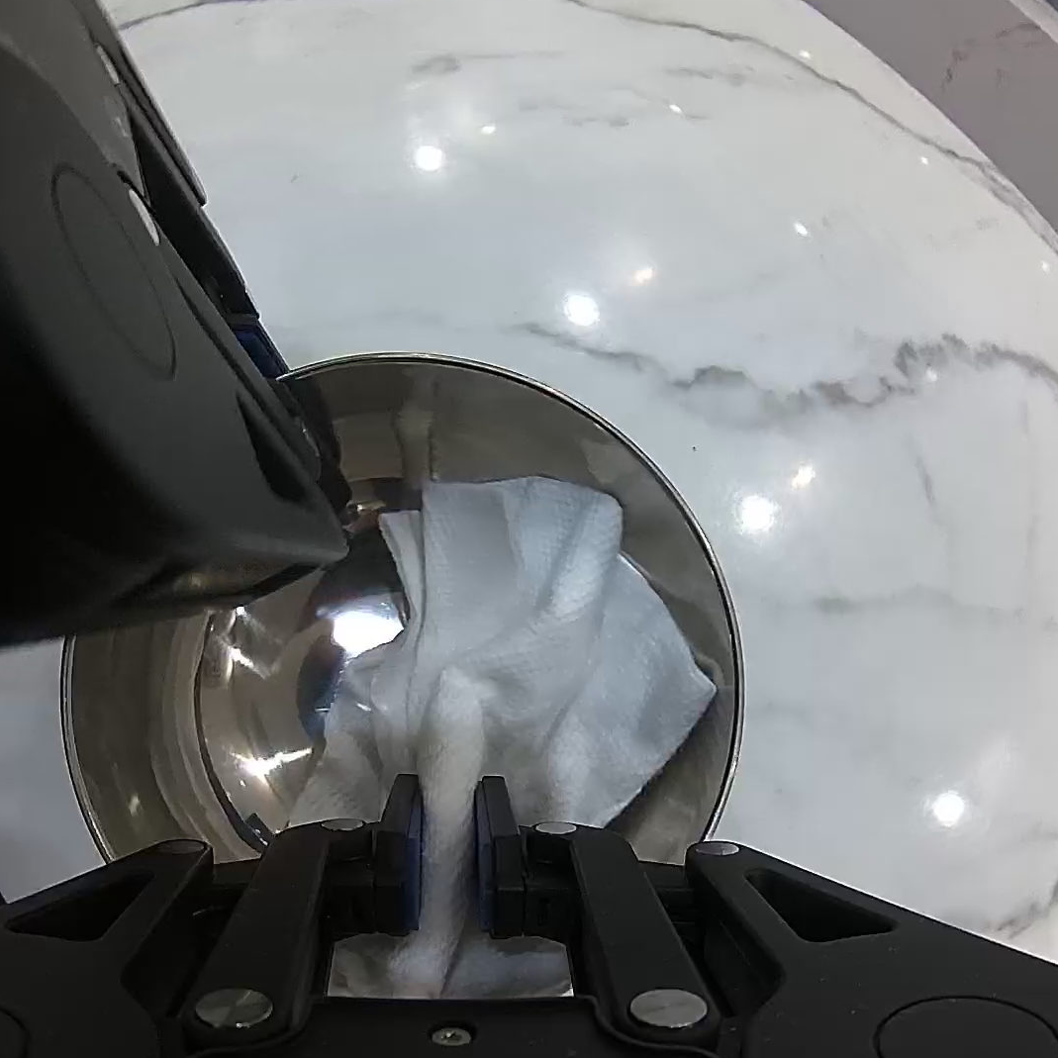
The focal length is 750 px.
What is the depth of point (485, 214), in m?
0.240
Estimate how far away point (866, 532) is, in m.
0.223
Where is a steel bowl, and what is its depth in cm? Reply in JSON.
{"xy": [201, 711], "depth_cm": 16.1}
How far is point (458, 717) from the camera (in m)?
0.134
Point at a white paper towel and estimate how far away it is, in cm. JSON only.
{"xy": [536, 665], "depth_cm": 13.8}
